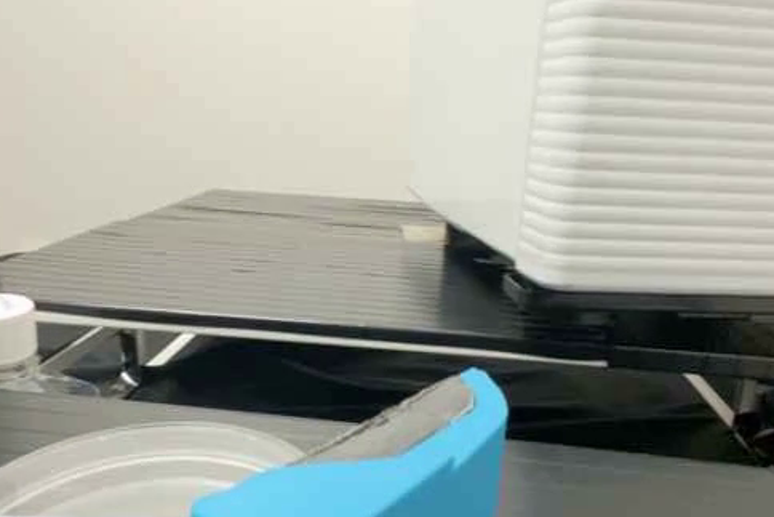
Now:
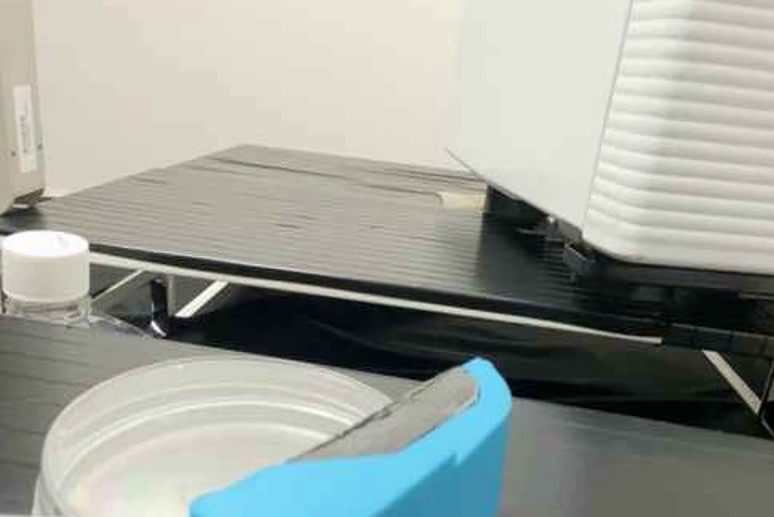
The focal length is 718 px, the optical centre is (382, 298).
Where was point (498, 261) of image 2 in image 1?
[450, 294]
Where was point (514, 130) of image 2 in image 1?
[457, 165]
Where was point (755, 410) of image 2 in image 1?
[729, 423]
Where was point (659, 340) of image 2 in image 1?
[605, 363]
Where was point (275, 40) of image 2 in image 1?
[239, 86]
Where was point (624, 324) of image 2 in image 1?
[569, 350]
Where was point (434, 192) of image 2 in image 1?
[395, 227]
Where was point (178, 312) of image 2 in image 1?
[149, 362]
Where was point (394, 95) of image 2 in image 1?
[359, 132]
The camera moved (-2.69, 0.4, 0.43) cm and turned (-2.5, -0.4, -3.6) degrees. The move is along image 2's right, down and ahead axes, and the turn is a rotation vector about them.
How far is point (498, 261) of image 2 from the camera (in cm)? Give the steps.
Same point in image 1: (450, 294)
Lens distortion: small
Corrected for the turn = (450, 294) rotated by (2.5, 0.4, 3.6) degrees = (456, 267)
Parallax in x = 456 − 498 = -42 px
Pixels from centre = 456 − 382 = 74 px
Depth = (focal length × move right − pixels from centre × move ahead) ÷ parallax = (718 × (-2.69) − 74 × 0.43) ÷ (-42) = (-1931.42 − 31.82) ÷ (-42) = -1963.24 ÷ (-42) = 46.7 cm
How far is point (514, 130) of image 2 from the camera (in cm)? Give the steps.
Same point in image 1: (457, 165)
Lens distortion: small
Corrected for the turn = (457, 165) rotated by (2.5, 0.4, 3.6) degrees = (472, 137)
Parallax in x = 472 − 514 = -42 px
Pixels from centre = 472 − 382 = 90 px
Depth = (focal length × move right − pixels from centre × move ahead) ÷ parallax = (718 × (-2.69) − 90 × 0.43) ÷ (-42) = (-1931.42 − 38.7) ÷ (-42) = -1970.12 ÷ (-42) = 46.9 cm
